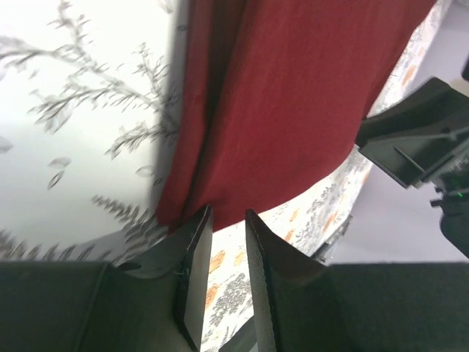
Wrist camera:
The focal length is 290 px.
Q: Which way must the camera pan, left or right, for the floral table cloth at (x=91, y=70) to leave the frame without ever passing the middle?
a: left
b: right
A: b
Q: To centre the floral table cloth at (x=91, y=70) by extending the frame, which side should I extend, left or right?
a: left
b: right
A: a
